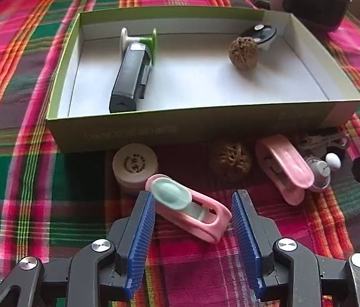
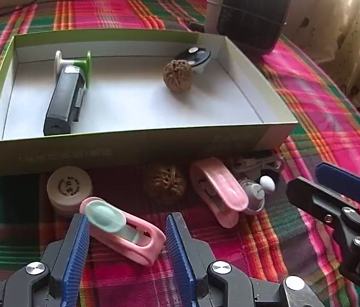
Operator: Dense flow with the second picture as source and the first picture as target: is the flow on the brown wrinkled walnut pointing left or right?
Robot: right
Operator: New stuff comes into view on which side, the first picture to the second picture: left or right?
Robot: right
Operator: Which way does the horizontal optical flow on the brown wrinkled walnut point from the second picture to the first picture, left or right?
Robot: right
